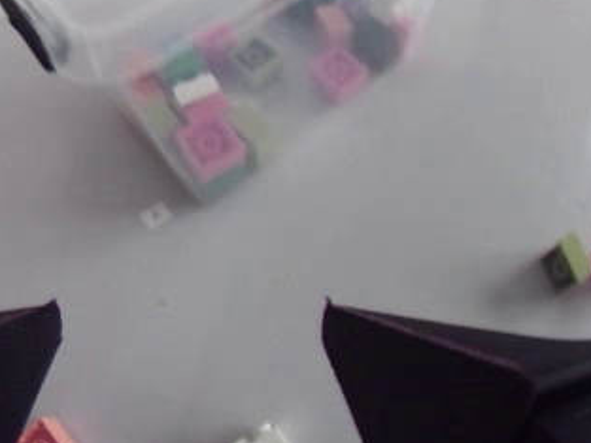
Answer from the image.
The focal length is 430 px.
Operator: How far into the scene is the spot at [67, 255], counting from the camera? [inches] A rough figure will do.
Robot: Approx. 11 inches
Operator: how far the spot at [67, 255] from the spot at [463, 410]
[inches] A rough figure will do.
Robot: Approx. 11 inches
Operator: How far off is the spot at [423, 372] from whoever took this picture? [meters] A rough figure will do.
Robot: Approx. 0.07 meters
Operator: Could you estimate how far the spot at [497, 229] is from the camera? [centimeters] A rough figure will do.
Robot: Approx. 28 centimeters
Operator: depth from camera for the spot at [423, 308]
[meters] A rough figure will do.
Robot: Approx. 0.26 meters
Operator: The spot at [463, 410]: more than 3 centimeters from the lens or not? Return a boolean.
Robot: True
